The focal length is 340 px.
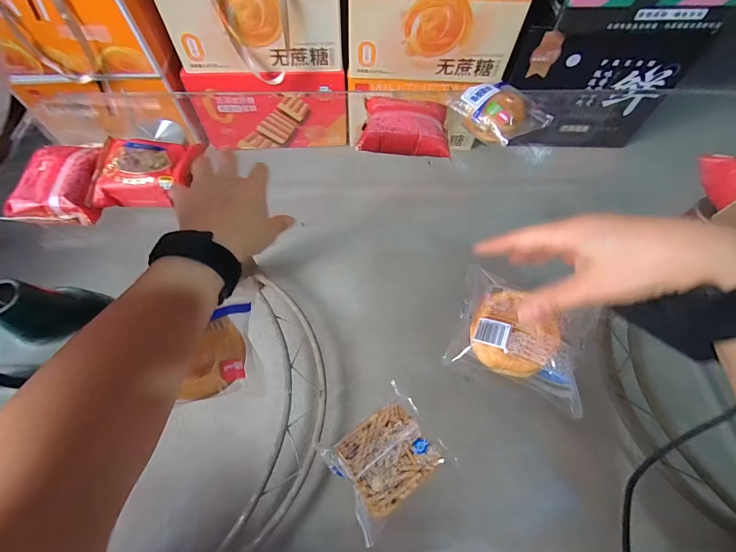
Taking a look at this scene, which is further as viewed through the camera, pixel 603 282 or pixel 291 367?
pixel 291 367

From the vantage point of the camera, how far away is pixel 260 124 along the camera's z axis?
1031mm

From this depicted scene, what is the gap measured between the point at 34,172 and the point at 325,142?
79.3 centimetres

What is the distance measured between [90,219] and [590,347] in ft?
3.051

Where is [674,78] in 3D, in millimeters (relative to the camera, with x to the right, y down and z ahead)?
(843, -543, 933)

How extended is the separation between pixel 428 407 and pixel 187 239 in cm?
67.8

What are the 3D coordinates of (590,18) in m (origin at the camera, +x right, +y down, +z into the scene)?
(0.511, -0.593, 0.781)

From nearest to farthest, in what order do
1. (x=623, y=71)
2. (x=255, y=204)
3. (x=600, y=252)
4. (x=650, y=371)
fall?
(x=600, y=252), (x=255, y=204), (x=650, y=371), (x=623, y=71)

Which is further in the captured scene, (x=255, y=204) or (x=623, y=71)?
(x=623, y=71)

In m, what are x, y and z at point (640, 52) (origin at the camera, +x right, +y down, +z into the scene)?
(0.692, -0.568, 0.861)

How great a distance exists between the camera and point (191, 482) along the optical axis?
27.15 inches

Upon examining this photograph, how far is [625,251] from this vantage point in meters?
0.218

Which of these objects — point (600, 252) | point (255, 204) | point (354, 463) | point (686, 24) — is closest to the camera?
point (600, 252)

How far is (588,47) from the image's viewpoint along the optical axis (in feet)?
2.802

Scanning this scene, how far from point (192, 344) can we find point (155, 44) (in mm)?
984

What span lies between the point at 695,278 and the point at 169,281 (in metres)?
0.326

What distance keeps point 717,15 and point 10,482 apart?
1307 mm

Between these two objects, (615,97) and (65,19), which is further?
(615,97)

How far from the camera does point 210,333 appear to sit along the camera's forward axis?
292 millimetres

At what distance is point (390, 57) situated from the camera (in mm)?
851

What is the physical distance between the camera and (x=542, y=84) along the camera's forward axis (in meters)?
0.954

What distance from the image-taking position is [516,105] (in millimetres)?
435

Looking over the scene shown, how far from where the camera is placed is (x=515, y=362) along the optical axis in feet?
0.969
